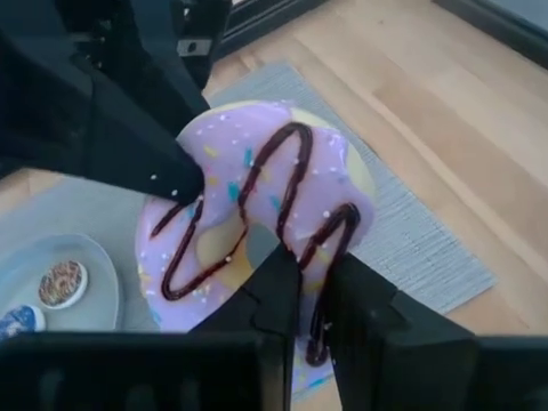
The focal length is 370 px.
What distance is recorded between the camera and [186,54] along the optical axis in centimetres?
19.3

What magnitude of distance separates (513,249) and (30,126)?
1.059 ft

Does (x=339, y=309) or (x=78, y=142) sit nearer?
(x=339, y=309)

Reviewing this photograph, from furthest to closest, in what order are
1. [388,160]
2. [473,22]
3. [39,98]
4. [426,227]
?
[473,22] > [388,160] > [426,227] > [39,98]

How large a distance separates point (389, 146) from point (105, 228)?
1.043ft

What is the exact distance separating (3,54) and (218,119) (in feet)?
0.202

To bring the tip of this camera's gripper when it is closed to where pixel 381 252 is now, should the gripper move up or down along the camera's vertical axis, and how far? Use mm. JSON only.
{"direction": "down", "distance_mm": 23}

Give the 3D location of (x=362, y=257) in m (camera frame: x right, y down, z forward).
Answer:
(0.076, 0.044, 0.318)

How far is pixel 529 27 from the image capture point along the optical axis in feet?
1.223

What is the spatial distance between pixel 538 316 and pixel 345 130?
23.5 cm

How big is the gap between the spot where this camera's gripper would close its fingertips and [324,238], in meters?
0.024

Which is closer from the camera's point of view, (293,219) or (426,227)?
(293,219)

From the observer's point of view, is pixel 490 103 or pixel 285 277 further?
pixel 490 103

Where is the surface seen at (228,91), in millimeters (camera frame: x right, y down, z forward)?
(-58, -147, 476)

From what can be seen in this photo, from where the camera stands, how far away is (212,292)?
0.353 ft

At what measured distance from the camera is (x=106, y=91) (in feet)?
0.345

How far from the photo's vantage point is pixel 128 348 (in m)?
0.034

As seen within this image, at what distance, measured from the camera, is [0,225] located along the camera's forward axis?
1.517 ft

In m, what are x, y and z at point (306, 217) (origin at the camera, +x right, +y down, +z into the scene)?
(0.008, 0.003, 0.088)

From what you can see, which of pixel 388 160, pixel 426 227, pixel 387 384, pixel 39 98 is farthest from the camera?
pixel 388 160

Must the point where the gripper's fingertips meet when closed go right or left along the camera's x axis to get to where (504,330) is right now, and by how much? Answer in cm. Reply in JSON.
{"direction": "right", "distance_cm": 15.4}

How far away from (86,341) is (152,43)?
12.4 cm

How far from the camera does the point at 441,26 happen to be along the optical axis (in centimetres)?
43.6

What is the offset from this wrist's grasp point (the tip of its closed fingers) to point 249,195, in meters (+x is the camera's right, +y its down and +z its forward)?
(-0.017, -0.020, -0.015)

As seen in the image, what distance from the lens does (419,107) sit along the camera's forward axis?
0.384m

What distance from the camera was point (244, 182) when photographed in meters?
0.095

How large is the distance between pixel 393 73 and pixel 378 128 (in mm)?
82
